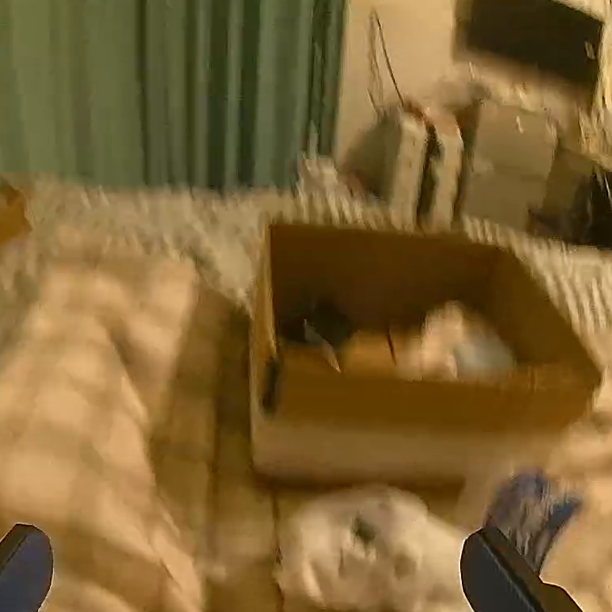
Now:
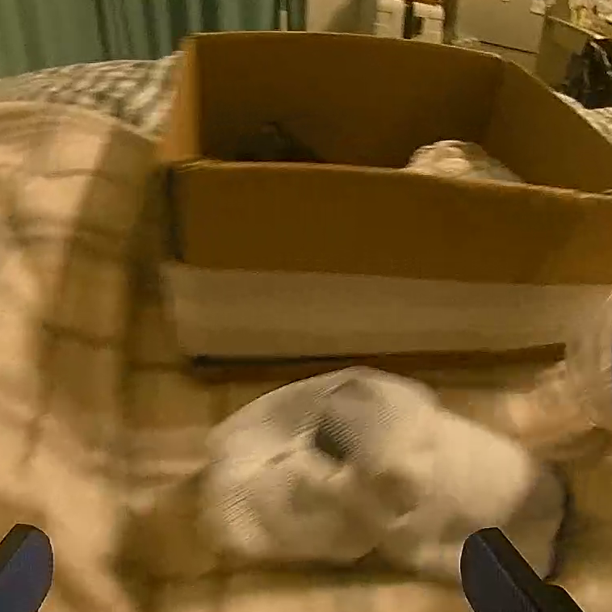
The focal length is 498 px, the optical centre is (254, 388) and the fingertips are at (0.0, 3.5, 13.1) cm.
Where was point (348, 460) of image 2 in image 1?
[375, 546]
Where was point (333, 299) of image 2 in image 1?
[365, 443]
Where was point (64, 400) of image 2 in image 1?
[166, 495]
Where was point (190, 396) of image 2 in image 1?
[257, 499]
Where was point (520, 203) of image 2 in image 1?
[492, 393]
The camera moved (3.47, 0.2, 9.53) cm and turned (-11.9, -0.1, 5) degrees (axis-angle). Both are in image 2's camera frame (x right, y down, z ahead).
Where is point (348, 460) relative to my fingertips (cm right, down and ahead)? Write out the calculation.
Match in image 1: (375, 546)
Lens distortion: too large to triangulate
Depth by eye ≈ 13.6 cm
Right of the camera = (x - centre x) * depth / focal length = (348 - 254) * 13.6 / 498 = 2.6 cm
Down from the camera = (y - centre y) * depth / focal length = (460 - 388) * 13.6 / 498 = 2.0 cm
From the fingertips = (right, down, depth) - fingertips = (2.6, 2.0, 13.6) - (0.0, 3.5, 13.1) = (2.6, -1.5, 0.5) cm
Between the fingers? maybe
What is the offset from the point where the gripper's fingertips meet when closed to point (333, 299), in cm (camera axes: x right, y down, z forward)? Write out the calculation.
Match in image 1: (365, 443)
Lens distortion: too large to triangulate
Depth by eye ≈ 18.5 cm
Right of the camera = (x - centre x) * depth / focal length = (333 - 254) * 18.5 / 498 = 2.9 cm
Down from the camera = (y - centre y) * depth / focal length = (299 - 388) * 18.5 / 498 = -3.3 cm
From the fingertips = (right, down, depth) - fingertips = (2.9, -3.3, 18.5) - (0.0, 3.5, 13.1) = (2.9, -6.8, 5.4) cm
Between the fingers? no
